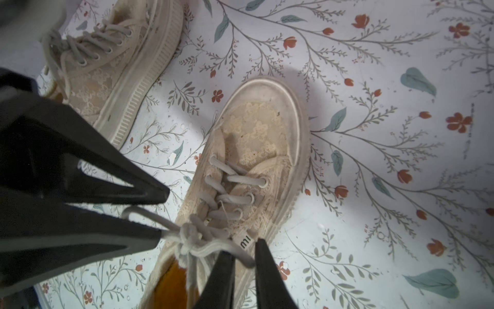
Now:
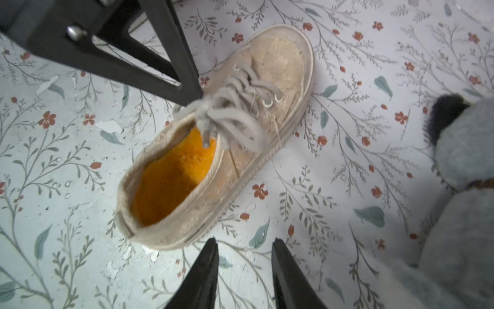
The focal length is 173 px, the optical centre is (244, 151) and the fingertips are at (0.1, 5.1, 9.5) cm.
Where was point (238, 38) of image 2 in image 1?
[218, 96]
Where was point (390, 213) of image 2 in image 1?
[467, 275]
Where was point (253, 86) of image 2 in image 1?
[228, 187]
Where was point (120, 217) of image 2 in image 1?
out of view
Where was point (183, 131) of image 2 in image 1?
[168, 266]
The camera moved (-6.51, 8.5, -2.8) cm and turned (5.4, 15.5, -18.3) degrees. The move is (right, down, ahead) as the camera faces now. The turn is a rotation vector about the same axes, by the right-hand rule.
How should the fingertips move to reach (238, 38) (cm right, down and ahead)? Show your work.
Match in image 1: (218, 96)
Lens distortion: small, but non-square pixels can throw off triangulation
Depth ≈ 24.4 cm
Right of the camera ≈ -0.9 cm
Down from the camera ≈ -14.8 cm
From the fingertips = (right, down, depth) − fingertips = (-0.9, -14.8, 24.4) − (0.1, 5.1, 9.5) = (-1.0, -19.9, 14.9) cm
Between the fingers? no
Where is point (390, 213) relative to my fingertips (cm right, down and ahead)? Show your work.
Match in image 1: (467, 275)
Lens distortion: small
Without the rotation = (467, 275) rotated by (-5.4, -15.5, 18.3) degrees = (345, 318)
Parallax in y = 318 − 213 = 105 px
Pixels from centre = 318 − 151 = 167 px
Depth = (focal length × move down − pixels from centre × move ahead) ÷ parallax = (173 × 8.5 − 167 × (-2.8)) ÷ 105 = (1470.5 − (-467.6)) ÷ 105 = 1938.1 ÷ 105 = 18.5 cm
Right of the camera ≈ 15.7 cm
Down from the camera ≈ 6.2 cm
From the fingertips = (right, down, depth) − fingertips = (15.7, 6.2, 18.5) − (0.1, 5.1, 9.5) = (15.6, 1.1, 9.0) cm
Between the fingers? no
